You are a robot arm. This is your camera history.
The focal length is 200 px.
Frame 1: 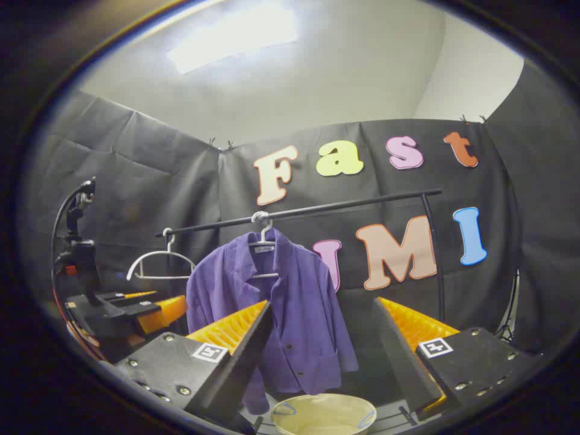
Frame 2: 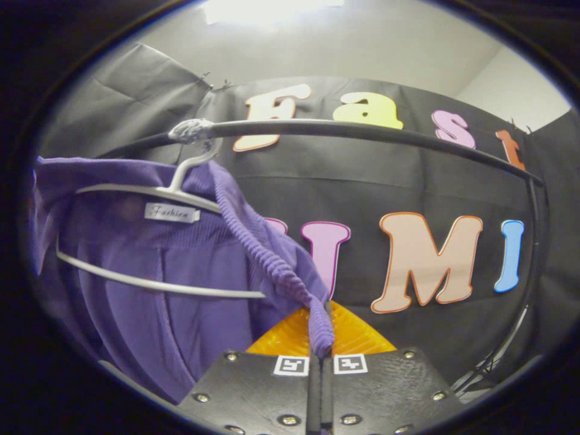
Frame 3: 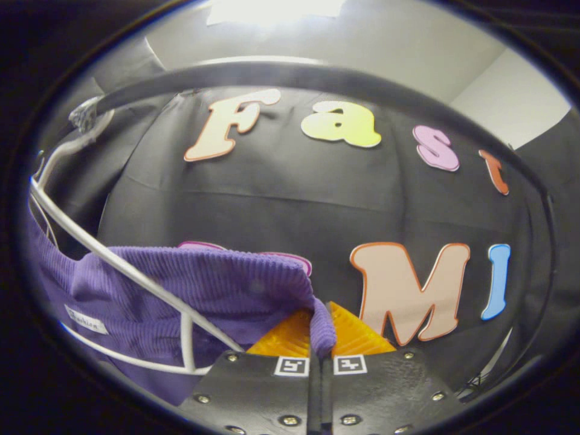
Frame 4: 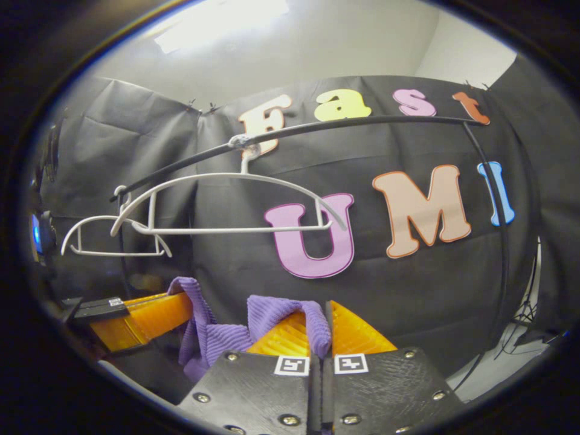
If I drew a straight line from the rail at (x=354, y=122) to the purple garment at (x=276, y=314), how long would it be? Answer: 337mm
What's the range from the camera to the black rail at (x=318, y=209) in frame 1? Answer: 507mm
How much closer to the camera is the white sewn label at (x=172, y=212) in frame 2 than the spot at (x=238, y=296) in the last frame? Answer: 438mm
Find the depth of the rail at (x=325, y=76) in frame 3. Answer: 626mm
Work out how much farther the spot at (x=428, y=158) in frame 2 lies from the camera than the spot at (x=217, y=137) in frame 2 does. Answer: 281mm
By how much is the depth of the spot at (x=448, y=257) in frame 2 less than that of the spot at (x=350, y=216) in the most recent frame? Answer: 212mm
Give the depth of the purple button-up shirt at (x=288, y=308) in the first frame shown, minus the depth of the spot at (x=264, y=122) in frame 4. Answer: -284mm
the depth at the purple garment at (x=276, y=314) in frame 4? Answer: 115mm
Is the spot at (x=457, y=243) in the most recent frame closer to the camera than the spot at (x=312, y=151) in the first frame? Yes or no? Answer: yes
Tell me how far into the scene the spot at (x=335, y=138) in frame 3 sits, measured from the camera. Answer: 481mm
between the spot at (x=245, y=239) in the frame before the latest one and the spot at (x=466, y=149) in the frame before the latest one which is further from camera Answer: the spot at (x=466, y=149) in the frame before the latest one
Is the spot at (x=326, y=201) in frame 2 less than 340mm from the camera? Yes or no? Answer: no
